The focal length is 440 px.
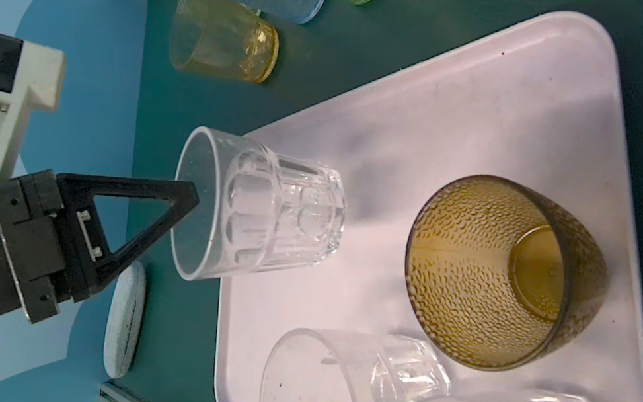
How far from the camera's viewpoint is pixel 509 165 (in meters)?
0.260

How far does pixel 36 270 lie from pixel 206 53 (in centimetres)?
26.4

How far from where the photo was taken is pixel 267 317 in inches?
16.88

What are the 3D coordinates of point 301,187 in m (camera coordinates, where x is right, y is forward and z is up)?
(-0.013, 0.287, 0.009)

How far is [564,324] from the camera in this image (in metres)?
0.159

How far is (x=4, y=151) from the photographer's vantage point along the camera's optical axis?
0.764 feet

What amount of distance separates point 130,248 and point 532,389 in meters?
0.234

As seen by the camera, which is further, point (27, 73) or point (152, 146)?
point (152, 146)

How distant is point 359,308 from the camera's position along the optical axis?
0.341 meters

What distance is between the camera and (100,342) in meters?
0.787

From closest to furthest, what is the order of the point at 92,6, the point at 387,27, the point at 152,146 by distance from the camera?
the point at 387,27
the point at 152,146
the point at 92,6

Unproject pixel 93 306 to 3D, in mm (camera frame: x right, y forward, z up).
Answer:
(-392, 782, -168)

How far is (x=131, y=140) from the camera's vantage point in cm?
83.2

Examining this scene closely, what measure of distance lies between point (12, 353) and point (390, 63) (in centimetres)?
72.1

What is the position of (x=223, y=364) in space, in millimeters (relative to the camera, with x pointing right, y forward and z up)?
(-102, 473, -158)

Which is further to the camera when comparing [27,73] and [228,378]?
[228,378]

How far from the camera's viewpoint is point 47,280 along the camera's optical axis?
22.9 centimetres

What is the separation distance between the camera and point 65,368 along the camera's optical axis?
75.2cm

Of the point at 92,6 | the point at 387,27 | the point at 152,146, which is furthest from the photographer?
the point at 92,6

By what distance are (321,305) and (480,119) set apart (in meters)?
0.188

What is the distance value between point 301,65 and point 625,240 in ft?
1.029

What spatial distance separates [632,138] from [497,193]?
0.082 meters

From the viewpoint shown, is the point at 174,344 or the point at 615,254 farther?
the point at 174,344
